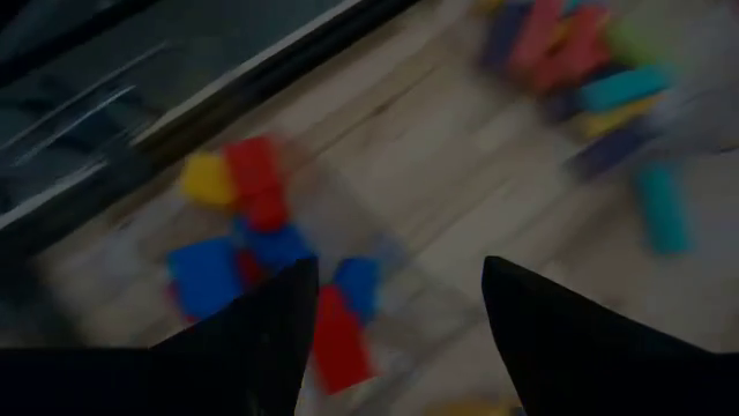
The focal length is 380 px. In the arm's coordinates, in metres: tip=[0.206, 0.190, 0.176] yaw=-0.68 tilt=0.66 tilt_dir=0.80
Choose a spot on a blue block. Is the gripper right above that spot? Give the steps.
Blue block: pixel (203, 272)
Spot straight below the gripper: (372, 307)
Error right in the picture ≈ -0.101 m
Error up in the picture ≈ 0.018 m
Picture right, in the arm's axes = (cos(yaw), sin(yaw)) = (cos(-0.68), sin(-0.68)) = (0.778, -0.629)
Picture up, in the arm's axes = (-sin(yaw), cos(yaw)) = (0.629, 0.778)
Move = error right × picture right + error up × picture up = -0.101 × (0.778, -0.629) + 0.018 × (0.629, 0.778) = (-0.067, 0.078) m
Target = tip + move = (0.206, 0.190) + (-0.067, 0.078) = (0.139, 0.268) m
Length of the move = √((-0.067)² + 0.078²) = 0.103 m
Lined up (within 0.02 m)? 0.103 ≥ 0.02, so no
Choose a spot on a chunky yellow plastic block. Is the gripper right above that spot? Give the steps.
Chunky yellow plastic block: pixel (206, 185)
Spot straight below the gripper: (372, 307)
Error right in the picture ≈ -0.115 m
Error up in the picture ≈ 0.080 m
Picture right, in the arm's axes = (cos(yaw), sin(yaw)) = (cos(-0.68), sin(-0.68)) = (0.778, -0.629)
Picture up, in the arm's axes = (-sin(yaw), cos(yaw)) = (0.629, 0.778)
Move = error right × picture right + error up × picture up = -0.115 × (0.778, -0.629) + 0.080 × (0.629, 0.778) = (-0.039, 0.135) m
Target = tip + move = (0.206, 0.190) + (-0.039, 0.135) = (0.167, 0.325) m
Length of the move = √((-0.039)² + 0.135²) = 0.141 m
Lined up (within 0.02 m)? 0.141 ≥ 0.02, so no
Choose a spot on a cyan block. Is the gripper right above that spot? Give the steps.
Cyan block: pixel (635, 84)
Spot straight below the gripper: (372, 307)
Error right in the picture ≈ 0.221 m
Error up in the picture ≈ 0.180 m
Picture right, in the arm's axes = (cos(yaw), sin(yaw)) = (cos(-0.68), sin(-0.68)) = (0.778, -0.629)
Picture up, in the arm's axes = (-sin(yaw), cos(yaw)) = (0.629, 0.778)
Move = error right × picture right + error up × picture up = 0.221 × (0.778, -0.629) + 0.180 × (0.629, 0.778) = (0.285, 0.001) m
Target = tip + move = (0.206, 0.190) + (0.285, 0.001) = (0.491, 0.191) m
Length of the move = √(0.285² + 0.001²) = 0.285 m
Lined up (within 0.02 m)? 0.285 ≥ 0.02, so no
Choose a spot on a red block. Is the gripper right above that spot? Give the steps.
Red block: pixel (340, 351)
Spot straight below the gripper: (372, 307)
Error right in the picture ≈ -0.021 m
Error up in the picture ≈ -0.026 m
Picture right, in the arm's axes = (cos(yaw), sin(yaw)) = (cos(-0.68), sin(-0.68)) = (0.778, -0.629)
Picture up, in the arm's axes = (-sin(yaw), cos(yaw)) = (0.629, 0.778)
Move = error right × picture right + error up × picture up = -0.021 × (0.778, -0.629) + (-0.026) × (0.629, 0.778) = (-0.033, -0.007) m
Target = tip + move = (0.206, 0.190) + (-0.033, -0.007) = (0.173, 0.183) m
Length of the move = √((-0.033)² + (-0.007)²) = 0.034 m
Lined up (within 0.02 m)? 0.034 ≥ 0.02, so no
